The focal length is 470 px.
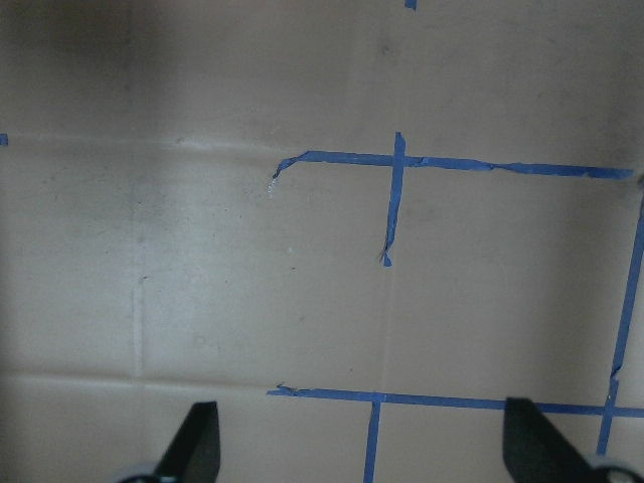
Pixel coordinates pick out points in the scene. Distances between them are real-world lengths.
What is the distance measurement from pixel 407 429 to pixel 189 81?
408 millimetres

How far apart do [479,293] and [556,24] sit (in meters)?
0.255

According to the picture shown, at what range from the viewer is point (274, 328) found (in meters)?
0.473

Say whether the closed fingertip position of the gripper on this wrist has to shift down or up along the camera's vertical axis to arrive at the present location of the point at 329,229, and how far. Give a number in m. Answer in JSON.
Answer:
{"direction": "up", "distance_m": 0.069}

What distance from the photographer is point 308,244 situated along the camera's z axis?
45.7cm

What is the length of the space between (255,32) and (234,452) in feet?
1.383

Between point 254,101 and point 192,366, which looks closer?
point 254,101

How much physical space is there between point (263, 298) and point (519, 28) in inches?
13.61

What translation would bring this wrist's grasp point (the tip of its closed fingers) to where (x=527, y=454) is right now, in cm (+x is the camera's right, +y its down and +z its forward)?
(4.4, 0.1, -3.3)

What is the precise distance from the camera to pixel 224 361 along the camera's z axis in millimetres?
480

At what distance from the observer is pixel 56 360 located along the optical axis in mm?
483

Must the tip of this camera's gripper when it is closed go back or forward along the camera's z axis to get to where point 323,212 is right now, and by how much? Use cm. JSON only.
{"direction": "forward", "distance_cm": 29.1}

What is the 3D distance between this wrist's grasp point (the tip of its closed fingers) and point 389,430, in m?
0.363

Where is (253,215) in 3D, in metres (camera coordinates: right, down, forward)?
(-0.069, -0.025, 0.453)

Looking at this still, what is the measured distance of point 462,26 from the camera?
0.419 metres

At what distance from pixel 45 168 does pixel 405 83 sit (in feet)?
1.148

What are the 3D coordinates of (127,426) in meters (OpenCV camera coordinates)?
(-0.209, 0.196, 0.495)

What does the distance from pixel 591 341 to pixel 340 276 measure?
0.854 feet

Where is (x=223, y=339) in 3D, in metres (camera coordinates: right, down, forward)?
(-0.102, 0.100, 0.476)

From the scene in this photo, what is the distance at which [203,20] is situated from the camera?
16.64 inches

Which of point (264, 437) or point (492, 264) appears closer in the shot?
point (492, 264)

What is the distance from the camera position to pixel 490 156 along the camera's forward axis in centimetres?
43.9

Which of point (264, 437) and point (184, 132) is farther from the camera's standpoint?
point (264, 437)

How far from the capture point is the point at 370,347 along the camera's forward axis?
474mm

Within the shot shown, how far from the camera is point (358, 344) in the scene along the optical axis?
1.554 ft
